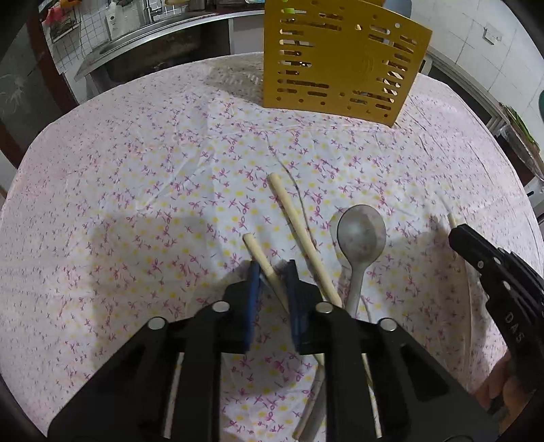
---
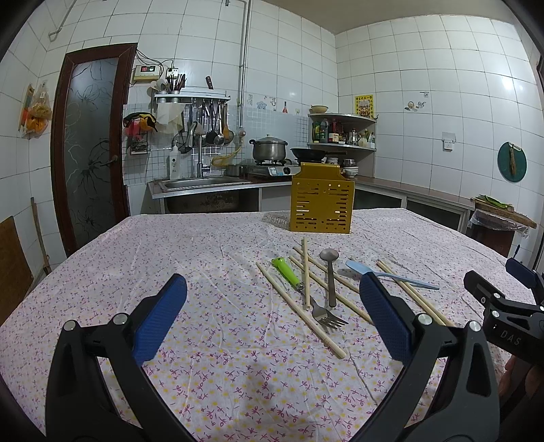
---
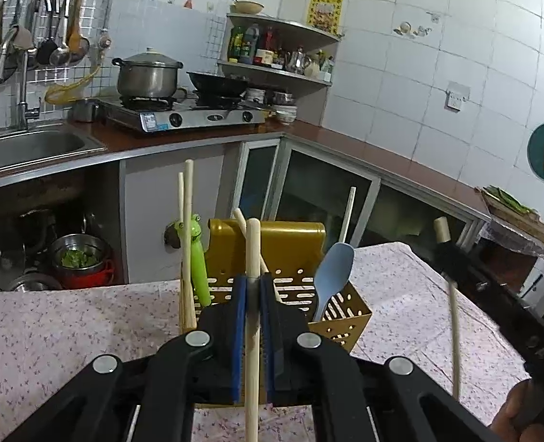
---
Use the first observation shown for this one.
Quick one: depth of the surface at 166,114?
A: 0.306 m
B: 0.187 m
B
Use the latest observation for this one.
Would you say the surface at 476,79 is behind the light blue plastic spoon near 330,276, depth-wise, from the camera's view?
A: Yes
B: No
A
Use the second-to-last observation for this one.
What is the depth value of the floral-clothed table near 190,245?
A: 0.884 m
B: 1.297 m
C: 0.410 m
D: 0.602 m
C
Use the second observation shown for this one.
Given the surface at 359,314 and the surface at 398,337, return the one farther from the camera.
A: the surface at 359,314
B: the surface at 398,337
A
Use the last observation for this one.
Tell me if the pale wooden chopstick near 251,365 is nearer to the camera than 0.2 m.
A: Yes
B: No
A
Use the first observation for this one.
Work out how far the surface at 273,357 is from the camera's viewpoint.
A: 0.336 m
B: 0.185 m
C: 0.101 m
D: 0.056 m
C
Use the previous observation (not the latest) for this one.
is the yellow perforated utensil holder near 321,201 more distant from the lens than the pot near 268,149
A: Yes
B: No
B
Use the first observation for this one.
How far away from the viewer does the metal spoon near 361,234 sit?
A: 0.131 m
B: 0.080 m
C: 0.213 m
A
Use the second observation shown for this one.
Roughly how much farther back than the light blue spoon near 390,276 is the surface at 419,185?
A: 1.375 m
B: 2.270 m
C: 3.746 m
A
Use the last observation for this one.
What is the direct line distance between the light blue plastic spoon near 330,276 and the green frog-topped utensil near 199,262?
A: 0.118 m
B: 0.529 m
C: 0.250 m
A
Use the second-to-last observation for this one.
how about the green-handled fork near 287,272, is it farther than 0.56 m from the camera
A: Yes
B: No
B
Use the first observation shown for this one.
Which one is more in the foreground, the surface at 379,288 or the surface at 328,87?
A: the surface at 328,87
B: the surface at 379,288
B
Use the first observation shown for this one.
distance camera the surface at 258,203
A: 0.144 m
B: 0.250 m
A
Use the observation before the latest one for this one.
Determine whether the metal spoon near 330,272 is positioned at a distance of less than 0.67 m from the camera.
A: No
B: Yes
B
